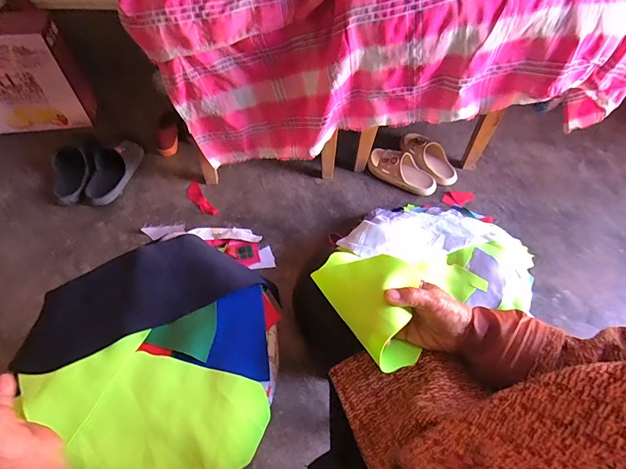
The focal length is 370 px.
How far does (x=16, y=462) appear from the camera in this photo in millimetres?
263

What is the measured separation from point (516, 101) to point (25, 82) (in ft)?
4.189

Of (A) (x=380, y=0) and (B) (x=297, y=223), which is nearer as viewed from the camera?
(A) (x=380, y=0)

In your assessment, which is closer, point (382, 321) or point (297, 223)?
point (382, 321)

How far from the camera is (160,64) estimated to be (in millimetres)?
792

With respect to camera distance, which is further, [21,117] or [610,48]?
[21,117]

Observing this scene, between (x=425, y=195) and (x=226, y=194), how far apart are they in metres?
0.580

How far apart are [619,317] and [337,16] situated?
3.136 feet

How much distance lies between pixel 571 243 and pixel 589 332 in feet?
0.862

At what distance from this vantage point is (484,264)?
845 millimetres

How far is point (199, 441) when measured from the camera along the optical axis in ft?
1.229

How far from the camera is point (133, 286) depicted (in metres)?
0.477

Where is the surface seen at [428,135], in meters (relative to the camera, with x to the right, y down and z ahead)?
(0.373, -0.321, 1.209)

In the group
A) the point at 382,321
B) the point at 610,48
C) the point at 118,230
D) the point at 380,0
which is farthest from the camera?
the point at 118,230

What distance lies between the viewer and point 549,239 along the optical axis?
3.426 feet

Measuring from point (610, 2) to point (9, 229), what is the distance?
1442mm

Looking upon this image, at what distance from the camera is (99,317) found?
1.496 feet

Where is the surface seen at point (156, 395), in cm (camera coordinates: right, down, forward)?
(-16.7, 17.1, 39.9)

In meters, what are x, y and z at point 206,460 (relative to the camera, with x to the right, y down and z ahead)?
(-0.104, 0.221, 0.367)

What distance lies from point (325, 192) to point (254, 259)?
30.0 centimetres

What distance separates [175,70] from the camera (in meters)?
0.796

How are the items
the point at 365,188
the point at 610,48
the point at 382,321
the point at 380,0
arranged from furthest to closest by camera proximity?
the point at 365,188
the point at 610,48
the point at 380,0
the point at 382,321

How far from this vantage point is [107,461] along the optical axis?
362 millimetres
